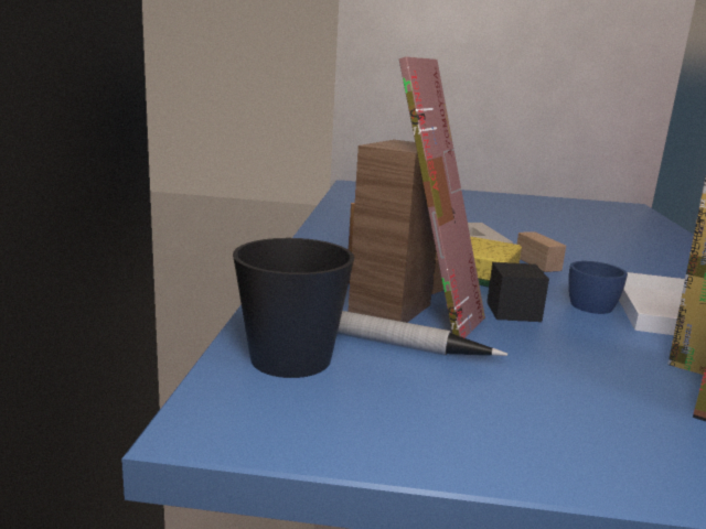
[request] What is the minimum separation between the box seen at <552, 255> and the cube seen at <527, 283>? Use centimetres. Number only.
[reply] 10.9
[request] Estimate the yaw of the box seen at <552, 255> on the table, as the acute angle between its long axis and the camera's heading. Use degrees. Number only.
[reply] 21
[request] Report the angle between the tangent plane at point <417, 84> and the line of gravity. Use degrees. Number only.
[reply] 17
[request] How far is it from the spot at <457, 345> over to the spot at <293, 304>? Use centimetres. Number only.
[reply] 13.4
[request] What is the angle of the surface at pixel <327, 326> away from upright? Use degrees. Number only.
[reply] 9
